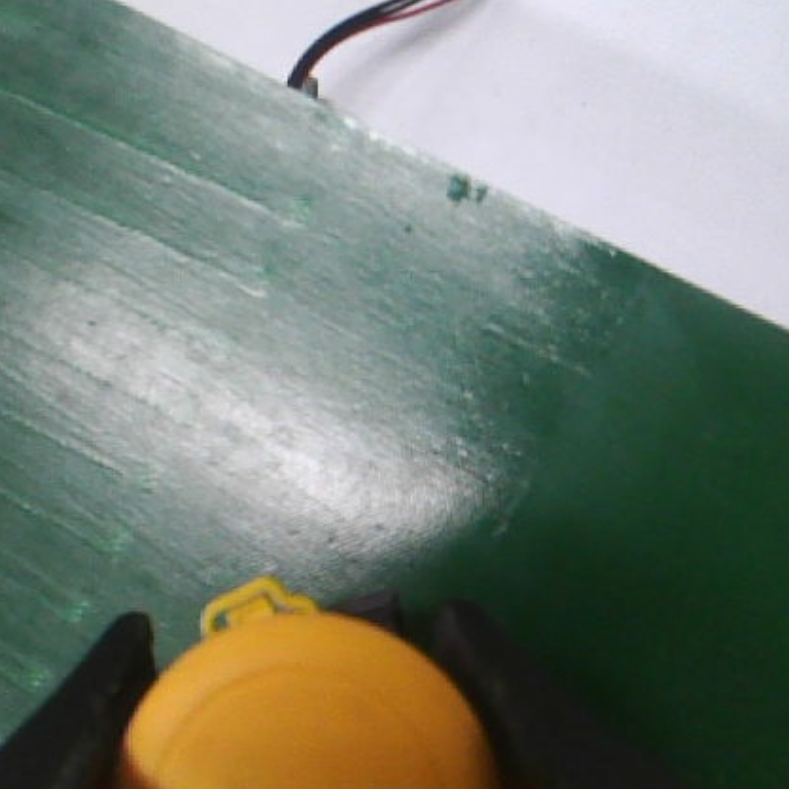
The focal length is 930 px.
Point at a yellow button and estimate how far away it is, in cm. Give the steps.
Location: (307, 763)
Endpoints: (122, 759), (490, 759)
Span in the image = 490 - 122 = 368 px
Actual span ≈ 3.3 cm
Depth = focal length · actual span / span in the image = 930 · 3.3 / 368 = 8.3 cm
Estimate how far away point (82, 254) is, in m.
0.186
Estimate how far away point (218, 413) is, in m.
0.178
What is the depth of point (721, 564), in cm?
16.1
